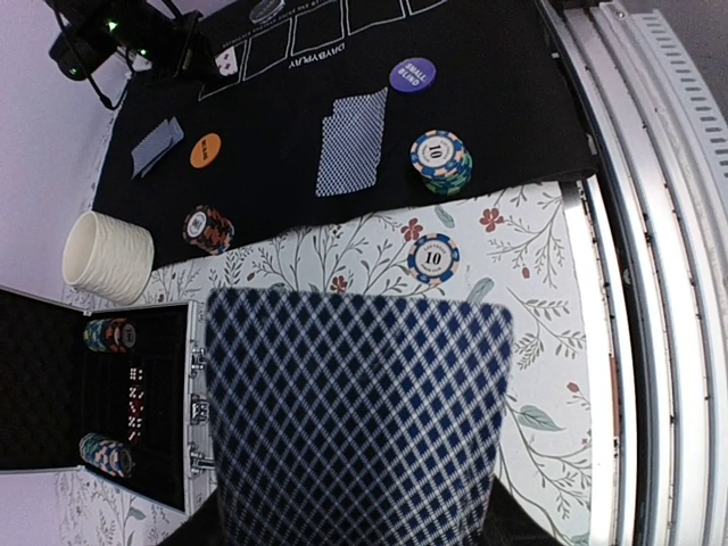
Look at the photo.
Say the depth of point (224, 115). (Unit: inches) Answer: The distance between the lens and point (224, 115) is 17.5 inches.
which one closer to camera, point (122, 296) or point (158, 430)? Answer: Depth-wise, of point (122, 296) and point (158, 430), the nearer is point (158, 430).
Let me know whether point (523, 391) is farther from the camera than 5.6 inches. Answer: yep
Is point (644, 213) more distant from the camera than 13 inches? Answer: nope
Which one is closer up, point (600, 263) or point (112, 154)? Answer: In this photo, of point (600, 263) and point (112, 154), the one closer to the camera is point (600, 263).
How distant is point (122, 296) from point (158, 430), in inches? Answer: From point (158, 430) to point (122, 296) it is 6.4 inches.
